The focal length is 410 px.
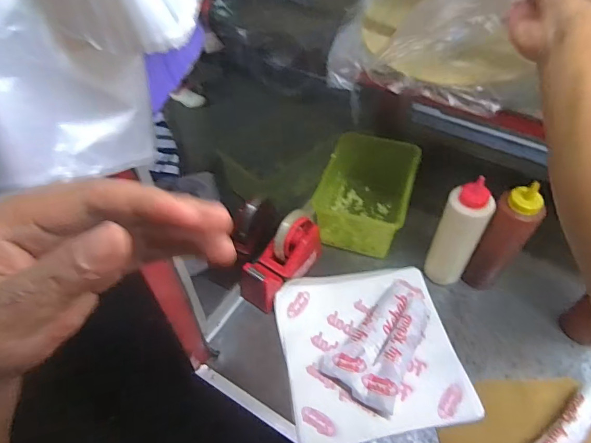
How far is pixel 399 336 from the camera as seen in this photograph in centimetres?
60.0

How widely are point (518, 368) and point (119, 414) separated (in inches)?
21.77

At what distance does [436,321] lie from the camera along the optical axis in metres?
0.644

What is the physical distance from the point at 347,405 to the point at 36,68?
53.0 centimetres

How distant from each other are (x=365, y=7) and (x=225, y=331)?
1.771ft

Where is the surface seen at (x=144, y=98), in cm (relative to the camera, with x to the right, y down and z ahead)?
(-10.3, -8.1, 28.6)

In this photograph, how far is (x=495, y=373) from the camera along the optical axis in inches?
23.48

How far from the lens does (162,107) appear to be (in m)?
0.844

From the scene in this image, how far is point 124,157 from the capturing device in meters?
0.280

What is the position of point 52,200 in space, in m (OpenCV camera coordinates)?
(-0.103, -0.008, 0.172)

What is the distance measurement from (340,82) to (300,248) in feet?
0.838

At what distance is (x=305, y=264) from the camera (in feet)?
2.291

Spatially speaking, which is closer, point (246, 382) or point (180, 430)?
point (180, 430)

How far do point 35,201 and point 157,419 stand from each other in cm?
40.1

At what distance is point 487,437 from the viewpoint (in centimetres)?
53.5

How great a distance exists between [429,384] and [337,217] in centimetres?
32.7

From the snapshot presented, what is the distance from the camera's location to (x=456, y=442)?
0.535 m

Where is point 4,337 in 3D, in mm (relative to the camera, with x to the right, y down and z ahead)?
(-116, 47, 157)

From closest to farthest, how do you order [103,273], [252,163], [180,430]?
[103,273] → [180,430] → [252,163]

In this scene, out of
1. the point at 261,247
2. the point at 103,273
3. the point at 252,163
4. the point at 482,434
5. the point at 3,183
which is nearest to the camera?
the point at 103,273

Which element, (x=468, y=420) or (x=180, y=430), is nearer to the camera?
(x=180, y=430)

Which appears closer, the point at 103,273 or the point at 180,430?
the point at 103,273

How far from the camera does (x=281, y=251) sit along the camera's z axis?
2.186ft
